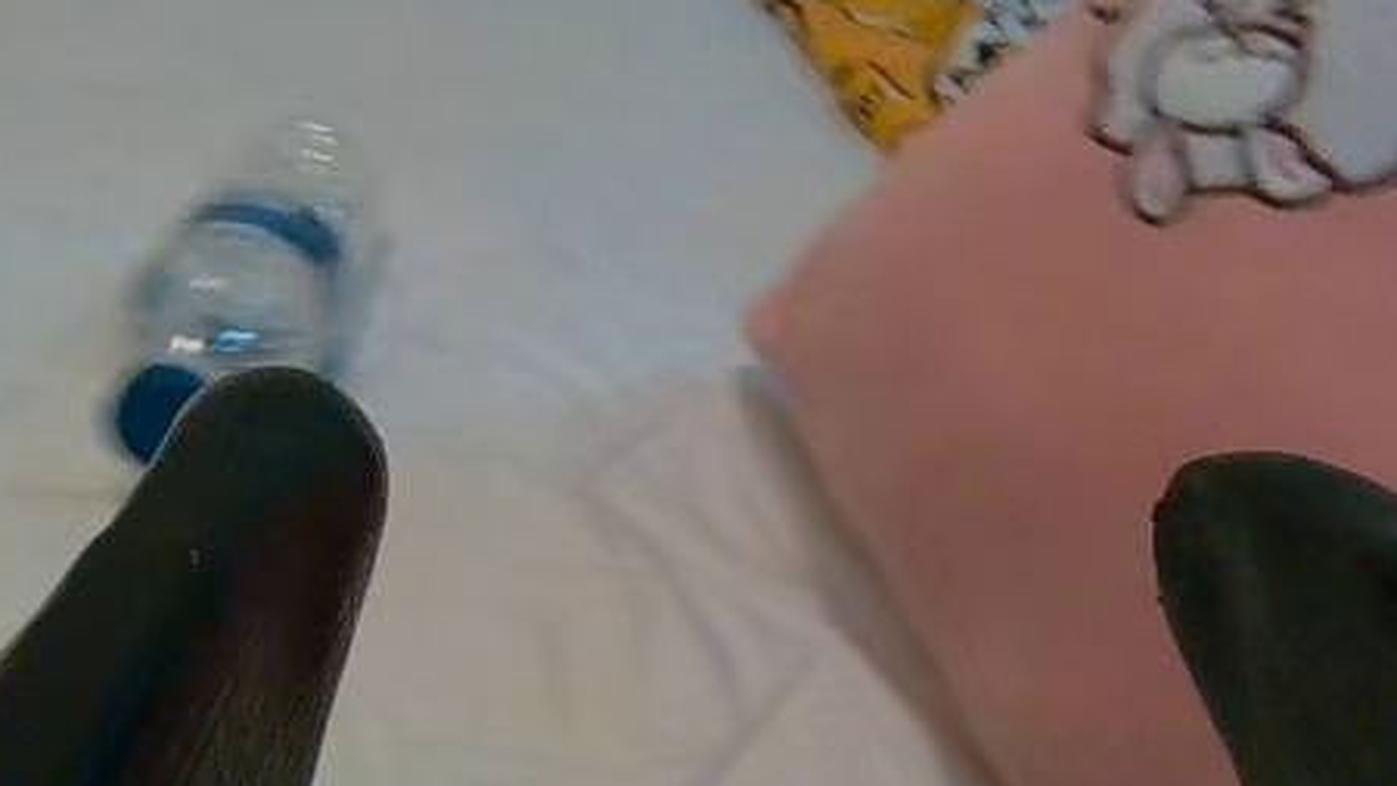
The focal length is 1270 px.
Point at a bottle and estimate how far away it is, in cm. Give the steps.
Position in the image: (265, 271)
Endpoints: (170, 234), (329, 374)
Size in pixels = √((329 - 170)² + (374 - 234)²) = 212 px
Actual size ≈ 6.7 cm
Distance from the camera = focal length · actual size / size in pixels = 1270 · 6.7 / 212 = 40.1 cm
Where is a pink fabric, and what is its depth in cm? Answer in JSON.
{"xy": [1314, 200], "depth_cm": 25.6}
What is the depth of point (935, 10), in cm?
93.3
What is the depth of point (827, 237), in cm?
40.4
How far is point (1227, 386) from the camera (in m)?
0.263
